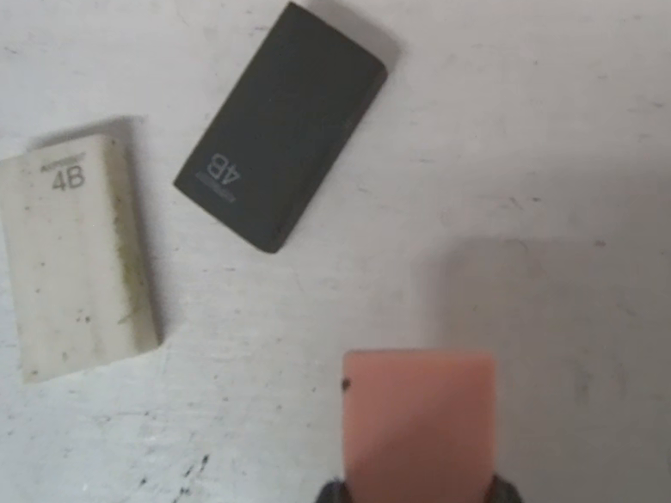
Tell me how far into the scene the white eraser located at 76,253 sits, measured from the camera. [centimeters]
roughly 12.0 cm
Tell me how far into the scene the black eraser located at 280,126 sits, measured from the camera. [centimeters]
roughly 12.1 cm
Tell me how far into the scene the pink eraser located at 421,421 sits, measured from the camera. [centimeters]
roughly 8.8 cm
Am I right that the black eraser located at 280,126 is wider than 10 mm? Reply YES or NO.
YES
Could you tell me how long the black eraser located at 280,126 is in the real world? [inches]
roughly 1.8 in
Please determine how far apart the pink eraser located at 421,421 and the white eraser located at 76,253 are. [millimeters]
roughly 81 mm
